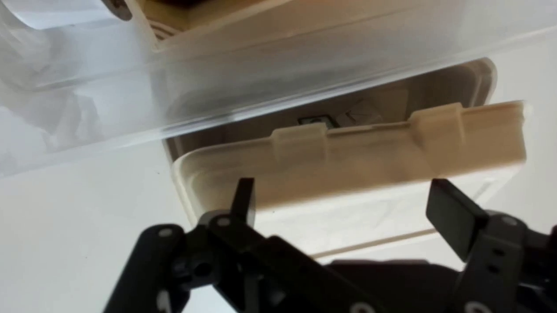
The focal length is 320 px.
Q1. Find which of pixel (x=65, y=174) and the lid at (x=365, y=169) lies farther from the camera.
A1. pixel (x=65, y=174)

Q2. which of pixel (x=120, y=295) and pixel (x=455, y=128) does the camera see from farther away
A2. pixel (x=455, y=128)

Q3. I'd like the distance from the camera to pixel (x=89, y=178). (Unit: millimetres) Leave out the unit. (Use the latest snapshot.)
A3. 267

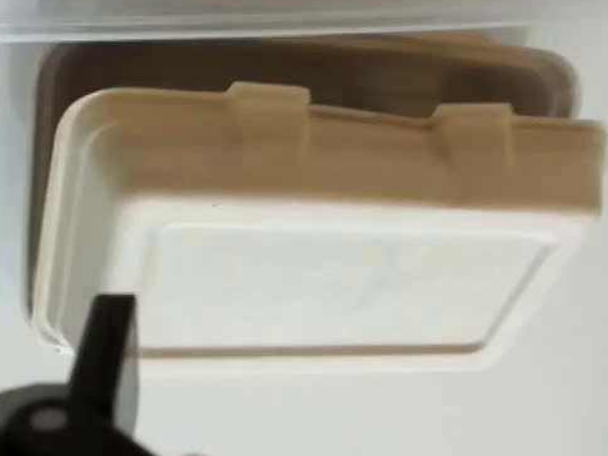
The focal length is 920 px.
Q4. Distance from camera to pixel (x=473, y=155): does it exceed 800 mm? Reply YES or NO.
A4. NO

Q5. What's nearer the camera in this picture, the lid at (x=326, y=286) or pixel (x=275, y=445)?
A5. lid at (x=326, y=286)

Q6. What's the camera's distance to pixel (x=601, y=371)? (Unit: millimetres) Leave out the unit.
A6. 598

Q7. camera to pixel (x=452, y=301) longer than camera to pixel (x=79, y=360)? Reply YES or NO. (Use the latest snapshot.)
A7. YES

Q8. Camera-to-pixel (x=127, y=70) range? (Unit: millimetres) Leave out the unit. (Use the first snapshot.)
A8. 220

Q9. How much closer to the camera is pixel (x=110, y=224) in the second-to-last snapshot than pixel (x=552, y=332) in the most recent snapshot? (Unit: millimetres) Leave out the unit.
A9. 267

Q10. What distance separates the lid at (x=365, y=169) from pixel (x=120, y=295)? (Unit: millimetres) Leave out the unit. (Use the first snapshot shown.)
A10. 136

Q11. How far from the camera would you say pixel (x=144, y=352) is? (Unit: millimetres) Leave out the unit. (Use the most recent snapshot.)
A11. 366

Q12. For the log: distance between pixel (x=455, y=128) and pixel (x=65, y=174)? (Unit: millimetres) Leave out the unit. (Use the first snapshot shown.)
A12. 286

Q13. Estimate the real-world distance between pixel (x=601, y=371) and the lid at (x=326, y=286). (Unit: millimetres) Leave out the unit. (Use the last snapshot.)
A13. 299

